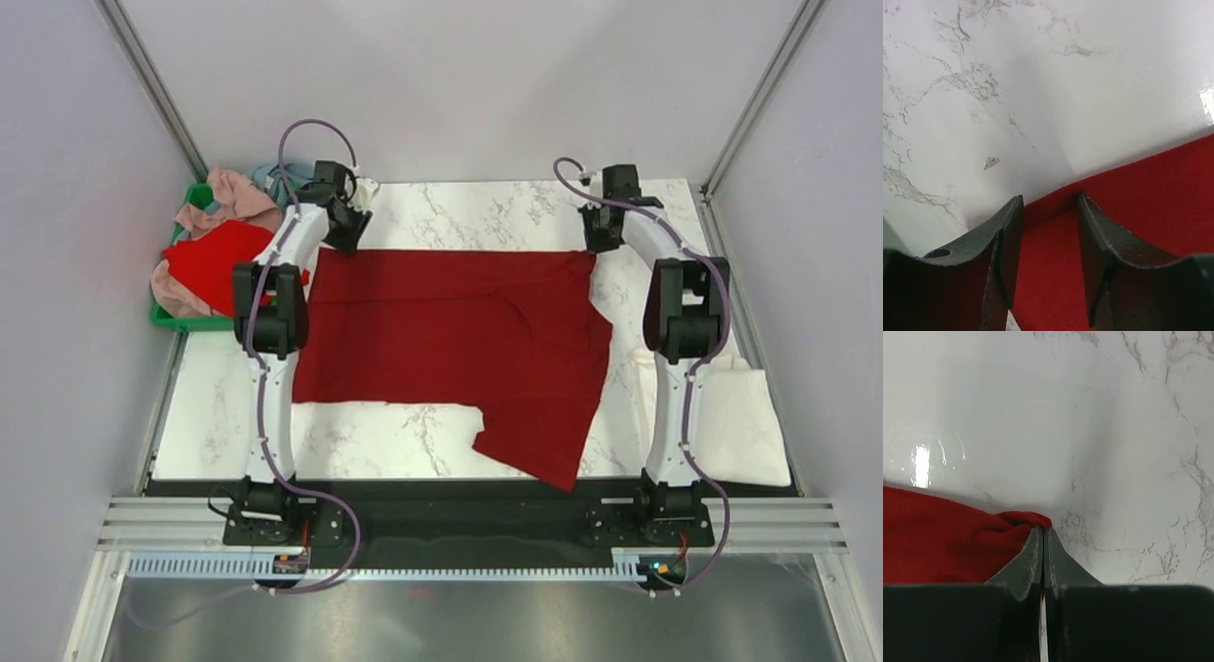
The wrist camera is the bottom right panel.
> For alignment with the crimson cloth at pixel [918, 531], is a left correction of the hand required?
Yes.
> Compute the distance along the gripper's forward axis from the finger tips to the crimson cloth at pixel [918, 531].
1.1cm.
